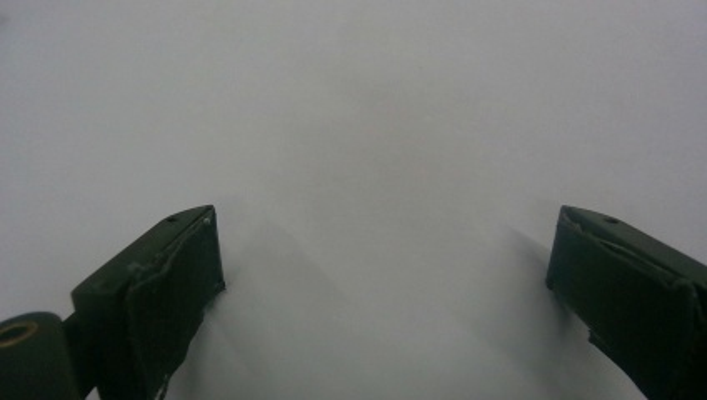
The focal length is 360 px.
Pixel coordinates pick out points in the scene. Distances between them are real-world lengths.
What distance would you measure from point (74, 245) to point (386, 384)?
9.7 centimetres

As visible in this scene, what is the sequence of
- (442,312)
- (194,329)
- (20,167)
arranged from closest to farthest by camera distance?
(194,329)
(442,312)
(20,167)

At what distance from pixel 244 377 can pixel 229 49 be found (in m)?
0.12

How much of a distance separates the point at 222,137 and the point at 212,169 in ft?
0.04

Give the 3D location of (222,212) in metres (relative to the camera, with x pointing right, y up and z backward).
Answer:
(-0.039, -0.004, -0.109)

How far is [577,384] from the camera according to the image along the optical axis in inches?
3.46

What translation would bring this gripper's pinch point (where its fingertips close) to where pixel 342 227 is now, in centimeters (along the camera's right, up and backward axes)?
(-1.2, -0.2, 0.6)

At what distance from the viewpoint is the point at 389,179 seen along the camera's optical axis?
113 mm

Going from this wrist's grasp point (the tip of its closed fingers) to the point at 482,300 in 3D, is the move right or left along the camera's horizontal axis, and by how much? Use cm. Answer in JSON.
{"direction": "right", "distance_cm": 2.6}

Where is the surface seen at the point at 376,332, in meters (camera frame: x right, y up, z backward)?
(0.006, -0.034, -0.093)

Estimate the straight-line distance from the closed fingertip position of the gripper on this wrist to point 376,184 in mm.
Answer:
11

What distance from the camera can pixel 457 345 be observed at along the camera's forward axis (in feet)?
0.30

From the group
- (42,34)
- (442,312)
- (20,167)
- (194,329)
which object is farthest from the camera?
(42,34)

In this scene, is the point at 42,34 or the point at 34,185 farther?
the point at 42,34

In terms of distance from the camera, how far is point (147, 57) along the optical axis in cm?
14.1

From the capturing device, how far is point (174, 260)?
0.219 feet

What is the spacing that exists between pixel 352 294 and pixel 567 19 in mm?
141

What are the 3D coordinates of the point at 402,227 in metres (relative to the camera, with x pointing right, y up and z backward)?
(0.015, -0.008, -0.106)

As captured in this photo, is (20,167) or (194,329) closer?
(194,329)

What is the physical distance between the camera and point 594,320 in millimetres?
71

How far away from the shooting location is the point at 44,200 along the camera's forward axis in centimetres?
11.2

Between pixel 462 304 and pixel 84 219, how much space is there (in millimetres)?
114

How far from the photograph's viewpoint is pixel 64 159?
12.0 cm

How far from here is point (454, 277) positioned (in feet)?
0.33

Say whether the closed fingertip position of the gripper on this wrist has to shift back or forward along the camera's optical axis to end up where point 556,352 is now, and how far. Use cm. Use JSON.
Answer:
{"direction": "back", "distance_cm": 2.1}

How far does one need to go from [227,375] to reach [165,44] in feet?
0.42
